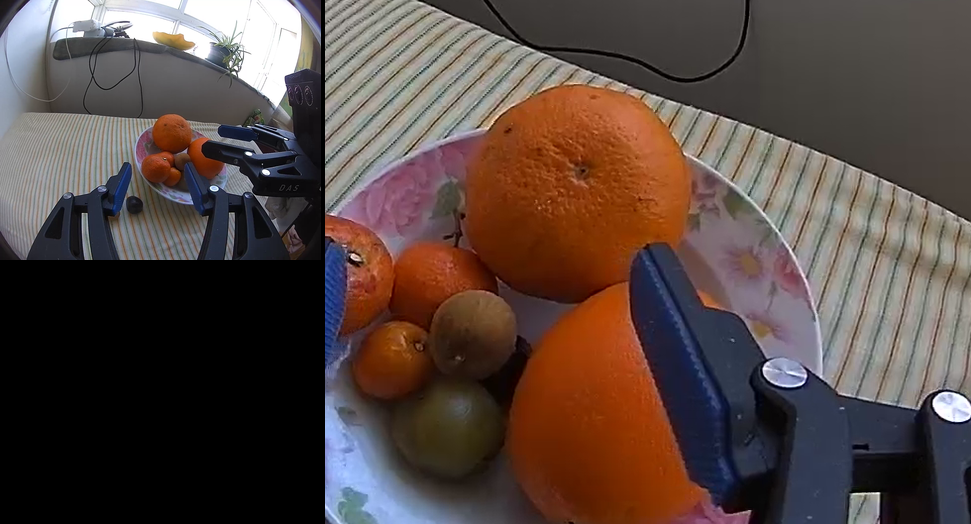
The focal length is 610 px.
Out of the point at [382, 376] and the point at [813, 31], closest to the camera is the point at [382, 376].
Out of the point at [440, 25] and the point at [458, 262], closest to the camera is the point at [458, 262].
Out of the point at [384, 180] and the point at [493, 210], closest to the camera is the point at [493, 210].
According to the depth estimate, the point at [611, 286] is 18.4 cm from the camera.
